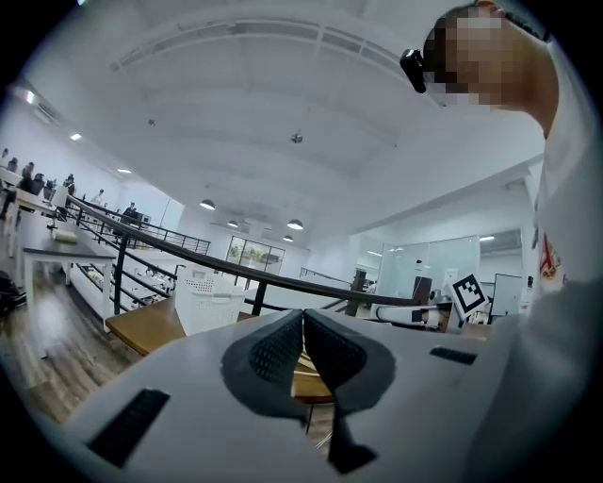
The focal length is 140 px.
Input: Which would the camera see as farther away: the surface at (205, 257) or the surface at (258, 160)?
Output: Of the pair the surface at (205, 257) and the surface at (258, 160), the one farther out is the surface at (258, 160).
Input: Which has more distance from the camera: the surface at (258, 239) or the surface at (344, 226)?
Output: Of the two, the surface at (344, 226) and the surface at (258, 239), the farther is the surface at (258, 239).
Input: Distance from camera: which is greater, the surface at (190, 147) or the surface at (425, 169)?
Output: Comparing the surface at (190, 147) with the surface at (425, 169), the object at greater depth is the surface at (190, 147).
Input: Is the surface at (185, 172) less than 2 metres away from where the picture was taken? Yes or no?
Output: no
Input: The surface at (190, 147) is how far from the surface at (185, 172)? Roughly is fine.
Output: Measured point to point, the surface at (185, 172) and the surface at (190, 147) are 1.2 metres apart.
